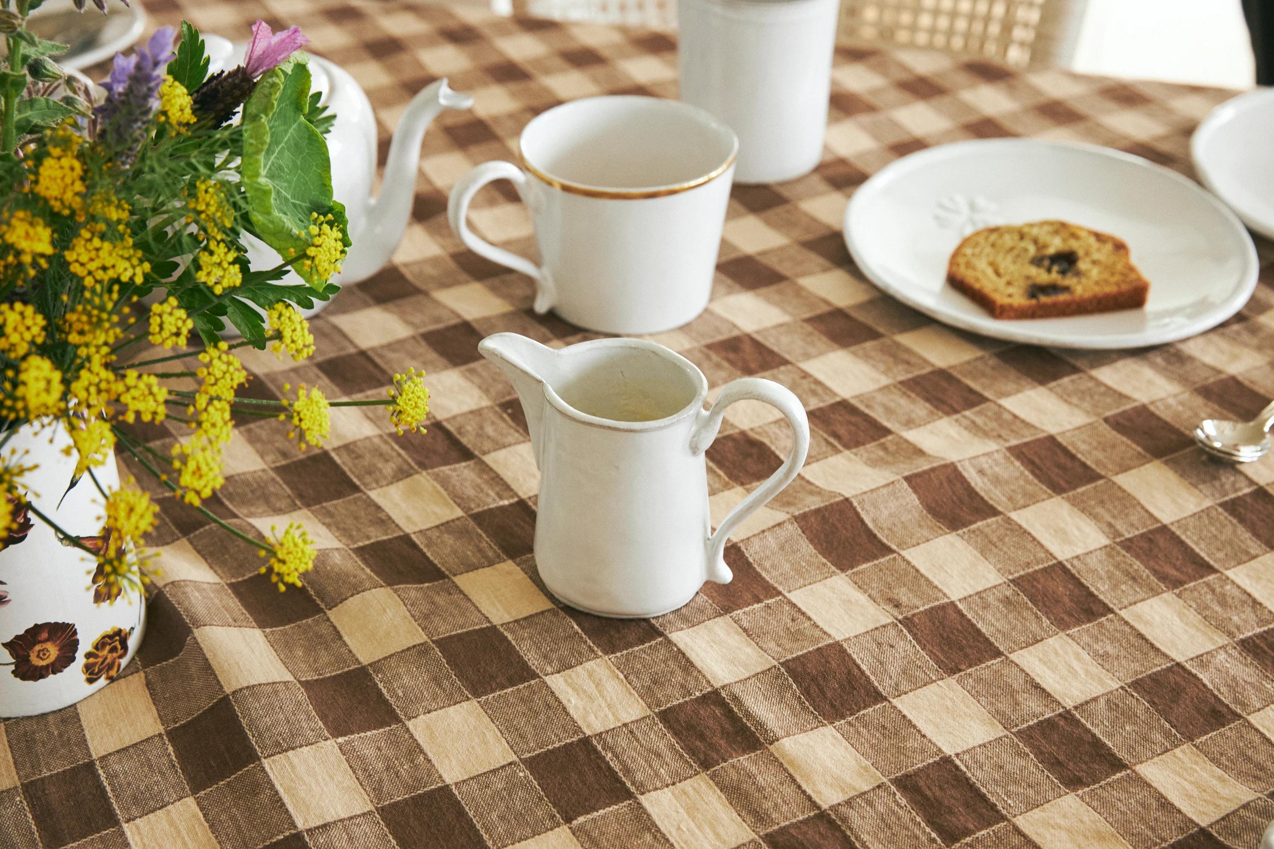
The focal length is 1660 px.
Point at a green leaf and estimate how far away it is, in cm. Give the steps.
Location: (284, 163)
Endpoints: (279, 66), (305, 280)
Span in pixels = √((305 − 279)² + (280 − 66)²) = 216 px
True span ≈ 7.1 cm
Distance from the camera = focal length × true span / span in pixels = 1660 × 7.1 / 216 = 54.6 cm
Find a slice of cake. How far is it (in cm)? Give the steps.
Location: (1046, 270)
Endpoints: (949, 265), (1148, 283)
Span in pixels = √((1148 − 949)² + (283 − 265)²) = 200 px
True span ≈ 9.8 cm
Distance from the camera = focal length × true span / span in pixels = 1660 × 9.8 / 200 = 81.3 cm
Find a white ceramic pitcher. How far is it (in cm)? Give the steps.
Location: (631, 468)
Endpoints: (587, 344), (677, 606)
Span in pixels = √((677 − 587)² + (606 − 344)²) = 277 px
True span ≈ 10.6 cm
Distance from the camera = focal length × true span / span in pixels = 1660 × 10.6 / 277 = 63.5 cm
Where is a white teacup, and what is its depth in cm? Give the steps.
Location: (615, 209)
Endpoints: (455, 232), (728, 194)
Span in pixels = √((728 − 455)² + (232 − 194)²) = 276 px
True span ≈ 13.0 cm
Distance from the camera = focal length × true span / span in pixels = 1660 × 13.0 / 276 = 78.2 cm
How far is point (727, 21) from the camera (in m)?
0.87
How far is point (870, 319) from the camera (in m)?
0.81
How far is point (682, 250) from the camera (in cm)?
77.2
